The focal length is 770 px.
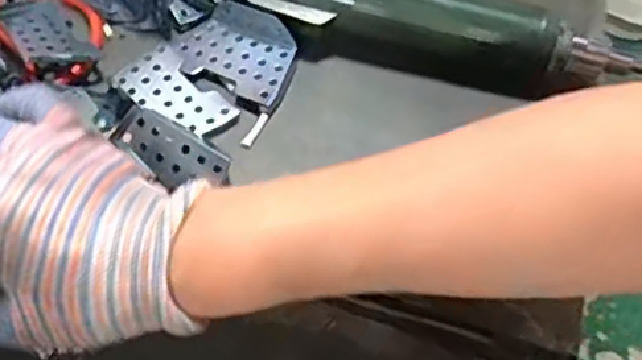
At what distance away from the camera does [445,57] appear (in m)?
0.442

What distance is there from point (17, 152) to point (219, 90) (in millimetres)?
147

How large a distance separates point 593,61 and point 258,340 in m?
0.239

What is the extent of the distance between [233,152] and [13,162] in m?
0.136

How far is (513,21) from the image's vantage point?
1.424ft

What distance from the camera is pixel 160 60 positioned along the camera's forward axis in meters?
0.435

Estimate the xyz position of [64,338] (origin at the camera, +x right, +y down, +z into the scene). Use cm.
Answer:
(-10.1, 6.2, 29.9)

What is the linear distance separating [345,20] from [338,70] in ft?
0.097

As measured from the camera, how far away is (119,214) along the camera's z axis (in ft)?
0.984

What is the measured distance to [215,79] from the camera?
0.435 meters

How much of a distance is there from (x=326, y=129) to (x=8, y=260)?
194 mm

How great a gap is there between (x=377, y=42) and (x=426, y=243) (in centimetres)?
18.6

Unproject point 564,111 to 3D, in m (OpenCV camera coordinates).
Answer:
(0.089, -0.026, 0.298)

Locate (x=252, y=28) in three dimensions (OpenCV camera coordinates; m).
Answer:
(-0.040, -0.089, 0.446)

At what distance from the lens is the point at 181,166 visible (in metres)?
0.383

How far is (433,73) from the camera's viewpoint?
17.68 inches

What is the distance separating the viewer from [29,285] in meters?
0.285

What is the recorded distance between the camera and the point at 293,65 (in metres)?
0.443
